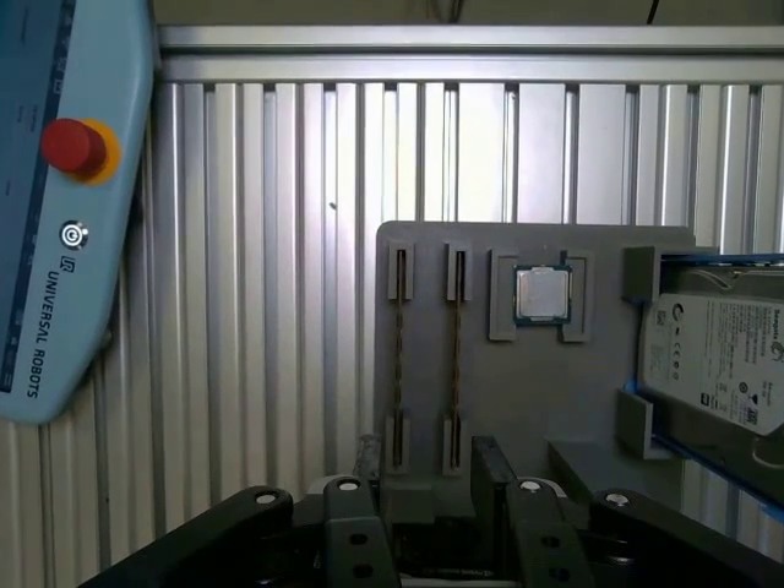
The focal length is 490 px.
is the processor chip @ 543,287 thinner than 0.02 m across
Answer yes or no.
no
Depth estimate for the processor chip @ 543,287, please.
roughly 11.9 in
